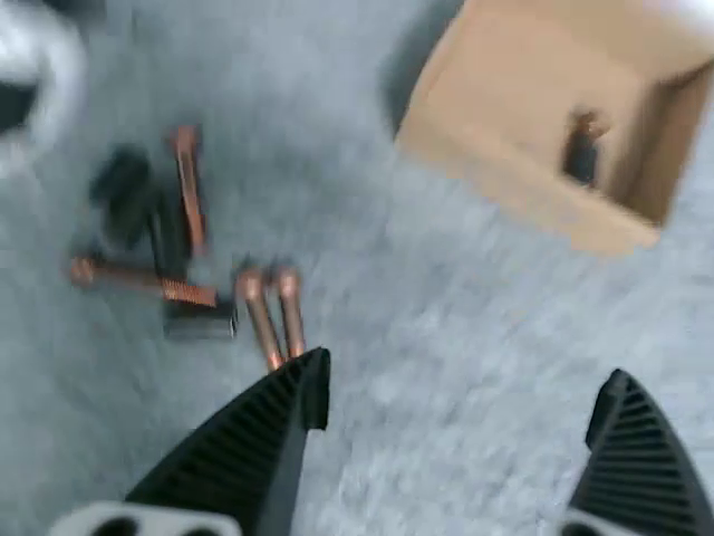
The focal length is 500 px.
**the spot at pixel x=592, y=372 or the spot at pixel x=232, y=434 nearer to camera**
Measured from the camera, the closer of the spot at pixel x=592, y=372 and the spot at pixel x=232, y=434 is the spot at pixel x=232, y=434.

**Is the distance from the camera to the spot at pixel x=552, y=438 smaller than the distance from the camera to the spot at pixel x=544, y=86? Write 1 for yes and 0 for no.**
1

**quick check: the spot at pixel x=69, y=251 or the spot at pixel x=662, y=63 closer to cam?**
Of the spot at pixel x=662, y=63 and the spot at pixel x=69, y=251, the one nearer the lens is the spot at pixel x=69, y=251.

